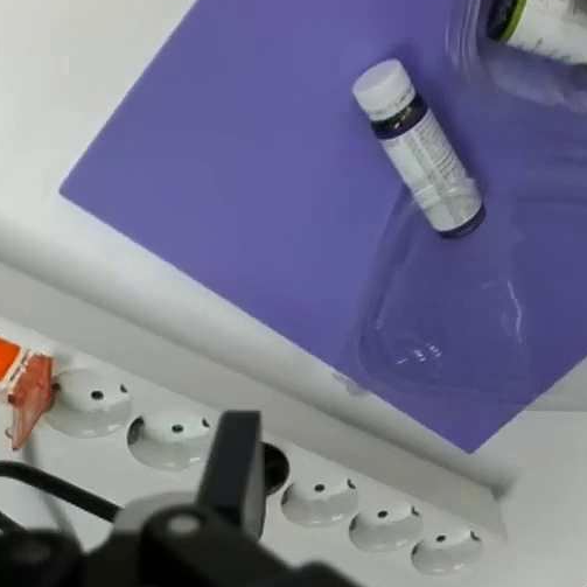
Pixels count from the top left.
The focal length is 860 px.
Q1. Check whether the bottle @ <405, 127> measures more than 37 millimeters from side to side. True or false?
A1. False.

